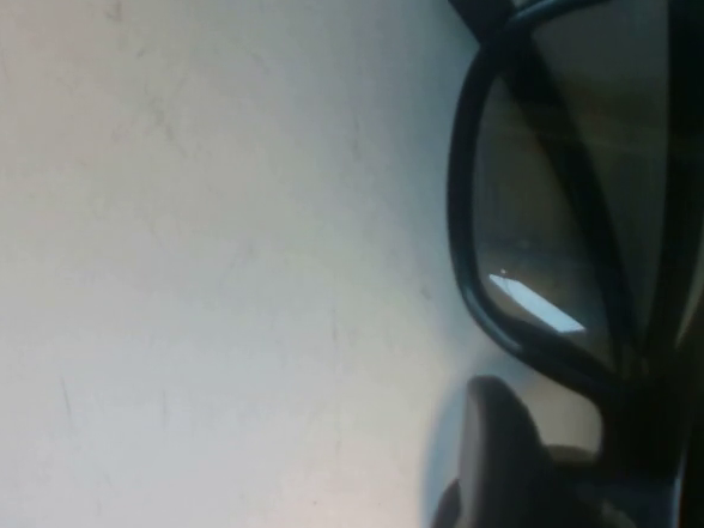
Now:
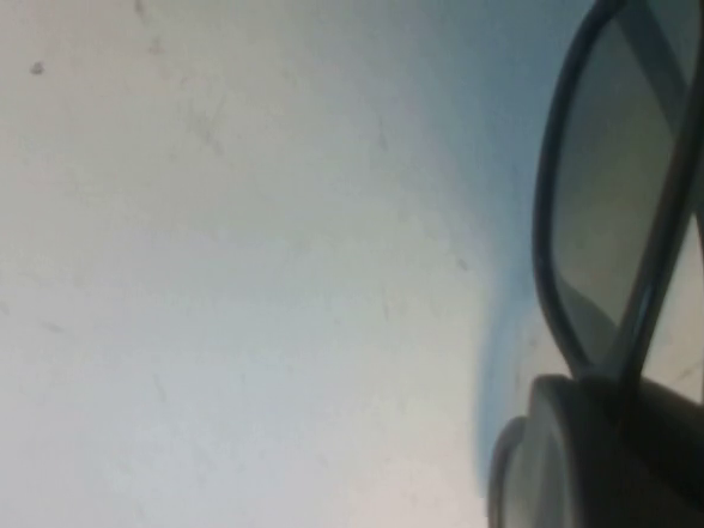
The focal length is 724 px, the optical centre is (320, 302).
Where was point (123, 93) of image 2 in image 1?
[70, 60]
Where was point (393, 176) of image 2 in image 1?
[360, 190]
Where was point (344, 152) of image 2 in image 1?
[309, 157]
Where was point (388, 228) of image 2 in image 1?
[349, 246]
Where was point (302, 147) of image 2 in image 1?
[264, 146]
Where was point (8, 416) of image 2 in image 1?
out of view
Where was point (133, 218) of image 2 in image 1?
[65, 200]
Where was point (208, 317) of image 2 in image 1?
[138, 322]
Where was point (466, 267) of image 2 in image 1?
[428, 300]
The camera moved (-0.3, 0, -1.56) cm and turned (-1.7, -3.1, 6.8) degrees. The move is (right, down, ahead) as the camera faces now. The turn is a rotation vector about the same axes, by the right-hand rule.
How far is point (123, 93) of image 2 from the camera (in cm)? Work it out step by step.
Same point in image 1: (70, 60)
Lens distortion: small
With the camera's turn undone = (70, 60) rotated by (1.7, 3.1, -6.8) degrees = (83, 69)
Parallax in x = 83 − 123 = -40 px
Pixels from centre = 83 − 320 = -237 px
Depth = (focal length × move right − pixels from centre × move ahead) ÷ parallax = (724 × (-0.3) − (-237) × (-1.56)) ÷ (-40) = (-217.2 − 369.72) ÷ (-40) = -586.92 ÷ (-40) = 14.7 cm
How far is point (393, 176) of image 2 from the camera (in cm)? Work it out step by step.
Same point in image 1: (360, 190)
Lens distortion: small
With the camera's turn undone = (360, 190) rotated by (1.7, 3.1, -6.8) degrees = (385, 161)
Parallax in y = 161 − 176 = -15 px
Pixels from centre = 161 − 302 = -141 px
Depth = (focal length × move down − pixels from centre × move ahead) ÷ parallax = (724 × 0 − (-141) × (-1.56)) ÷ (-15) = (0 − 219.96) ÷ (-15) = -219.96 ÷ (-15) = 14.7 cm
